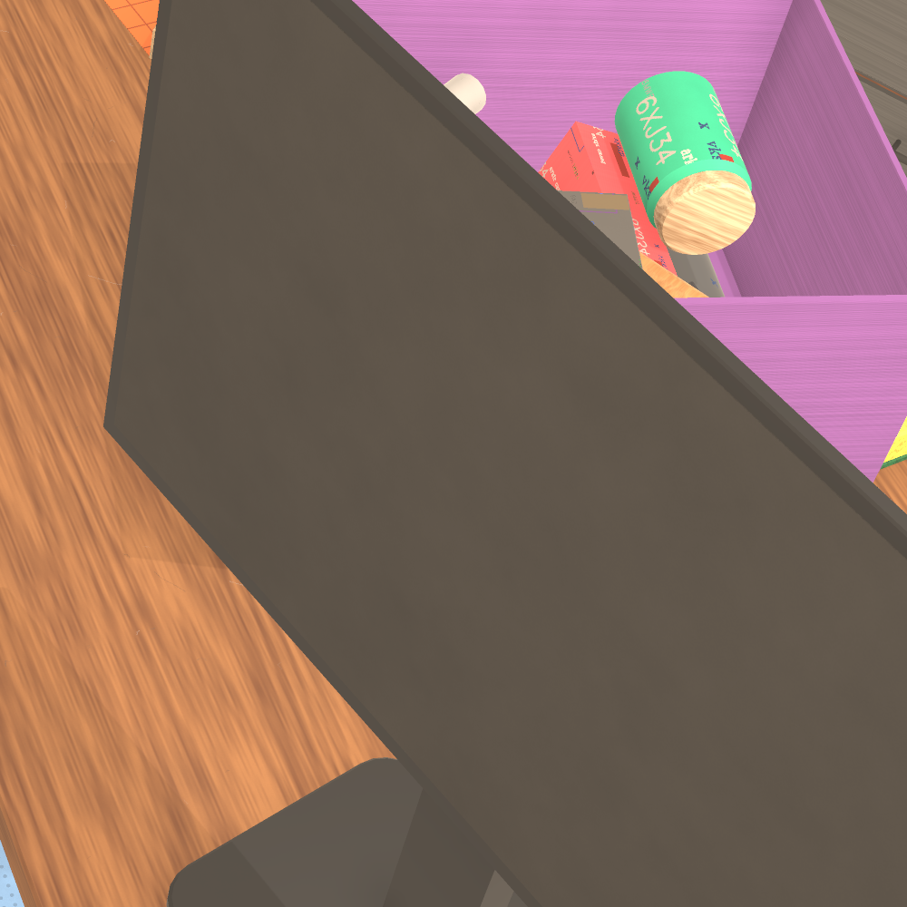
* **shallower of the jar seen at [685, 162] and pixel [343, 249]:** pixel [343, 249]
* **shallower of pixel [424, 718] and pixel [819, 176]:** pixel [424, 718]
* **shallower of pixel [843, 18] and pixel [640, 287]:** pixel [640, 287]
